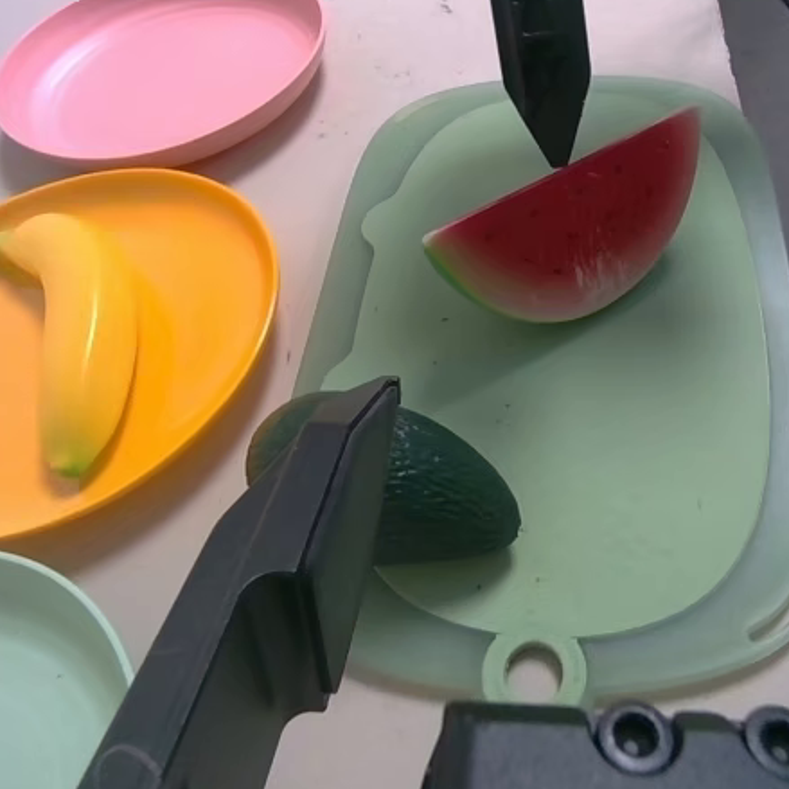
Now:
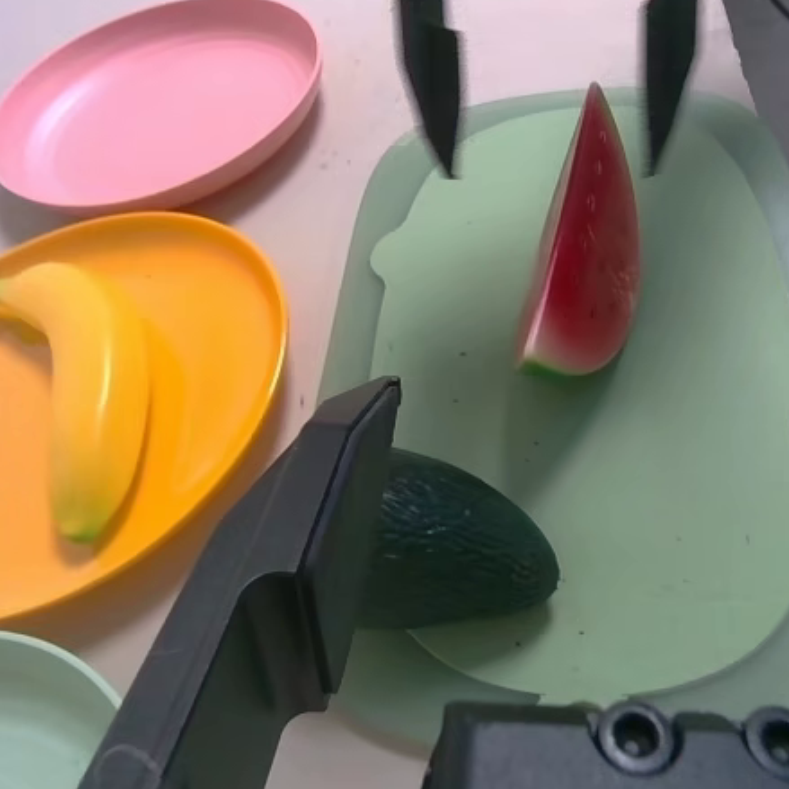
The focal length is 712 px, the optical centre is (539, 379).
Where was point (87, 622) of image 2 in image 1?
[74, 546]
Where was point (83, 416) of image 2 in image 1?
[77, 356]
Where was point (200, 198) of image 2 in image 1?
[200, 158]
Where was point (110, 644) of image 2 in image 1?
[98, 568]
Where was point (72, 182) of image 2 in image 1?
[74, 136]
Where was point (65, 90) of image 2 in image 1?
[71, 46]
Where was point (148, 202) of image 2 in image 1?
[149, 159]
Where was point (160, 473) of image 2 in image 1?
[149, 415]
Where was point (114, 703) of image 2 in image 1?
[96, 619]
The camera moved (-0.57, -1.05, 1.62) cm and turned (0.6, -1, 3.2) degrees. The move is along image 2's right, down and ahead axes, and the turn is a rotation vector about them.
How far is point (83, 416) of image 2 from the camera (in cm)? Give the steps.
In image 1: (77, 356)
Lens distortion: small
Without the rotation = (77, 356) rotated by (-0.6, 1, -3.2) degrees = (94, 389)
Parallax in y = 389 − 416 = -27 px
Pixels from centre = 389 − 379 = 10 px
Depth = (focal length × move down − pixels from centre × move ahead) ÷ parallax = (712 × (-1.05) − 10 × 1.62) ÷ (-27) = (-747.6 − 16.2) ÷ (-27) = -763.8 ÷ (-27) = 28.3 cm
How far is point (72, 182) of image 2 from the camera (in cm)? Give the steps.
In image 1: (74, 136)
Lens distortion: small
Without the rotation = (74, 136) rotated by (-0.6, 1, -3.2) degrees = (81, 173)
Parallax in x = 81 − 72 = 9 px, too small to triangulate
Estimated depth ≈ 40.2 cm
